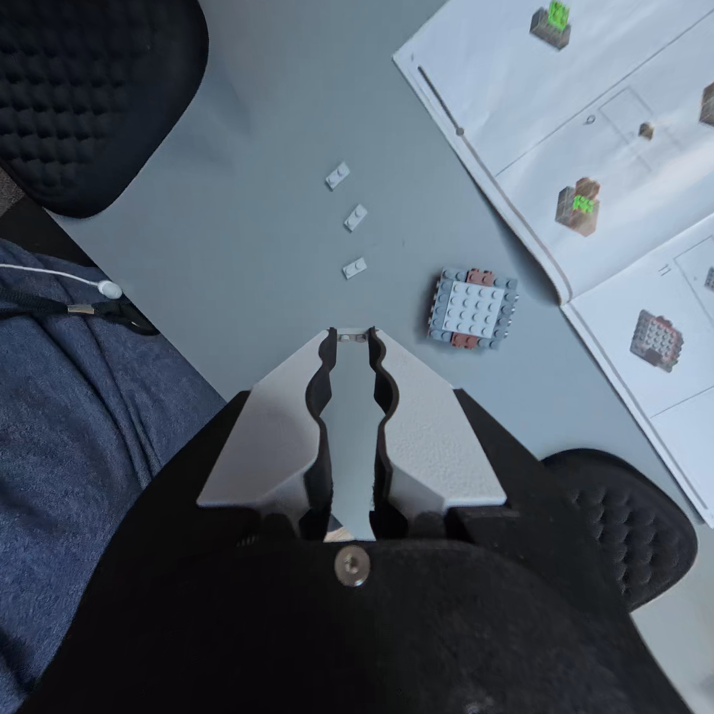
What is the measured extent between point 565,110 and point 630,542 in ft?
0.940

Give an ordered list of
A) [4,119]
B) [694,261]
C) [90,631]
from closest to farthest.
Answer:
1. [90,631]
2. [694,261]
3. [4,119]

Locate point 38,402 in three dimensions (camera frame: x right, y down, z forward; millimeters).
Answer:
(-203, 29, 191)

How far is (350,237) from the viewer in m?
0.212

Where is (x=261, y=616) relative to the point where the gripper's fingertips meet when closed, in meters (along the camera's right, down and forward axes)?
(-0.013, 0.052, -0.109)

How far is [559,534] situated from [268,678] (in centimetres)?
5.5

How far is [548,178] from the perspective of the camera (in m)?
0.183

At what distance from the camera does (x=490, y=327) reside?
196mm

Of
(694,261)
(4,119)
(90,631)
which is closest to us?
(90,631)

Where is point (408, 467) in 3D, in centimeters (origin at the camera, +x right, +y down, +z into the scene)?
(1.2, 2.6, 7.1)

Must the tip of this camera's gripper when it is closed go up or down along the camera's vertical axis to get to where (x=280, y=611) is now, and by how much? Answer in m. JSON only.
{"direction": "down", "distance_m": 0.051}

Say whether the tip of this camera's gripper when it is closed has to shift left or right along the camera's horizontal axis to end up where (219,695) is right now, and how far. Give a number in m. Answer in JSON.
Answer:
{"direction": "left", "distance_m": 0.016}

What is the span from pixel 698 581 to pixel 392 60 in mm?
430

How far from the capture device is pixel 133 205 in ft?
0.750

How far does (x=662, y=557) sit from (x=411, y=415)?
0.867 feet

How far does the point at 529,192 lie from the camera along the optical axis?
0.611 feet

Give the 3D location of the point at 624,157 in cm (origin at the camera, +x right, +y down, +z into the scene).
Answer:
(15.5, -11.5, 17.3)

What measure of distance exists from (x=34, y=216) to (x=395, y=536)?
0.488 meters

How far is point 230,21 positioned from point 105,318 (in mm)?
227

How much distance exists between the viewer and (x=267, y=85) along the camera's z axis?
0.650ft

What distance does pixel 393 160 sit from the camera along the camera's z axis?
7.78 inches

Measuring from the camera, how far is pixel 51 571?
16.6cm

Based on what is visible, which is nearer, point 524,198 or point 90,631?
point 90,631

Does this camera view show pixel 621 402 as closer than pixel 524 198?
No

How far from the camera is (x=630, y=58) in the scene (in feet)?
0.550

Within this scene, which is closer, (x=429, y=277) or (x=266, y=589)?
(x=266, y=589)

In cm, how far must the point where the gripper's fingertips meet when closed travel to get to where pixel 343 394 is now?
9.6
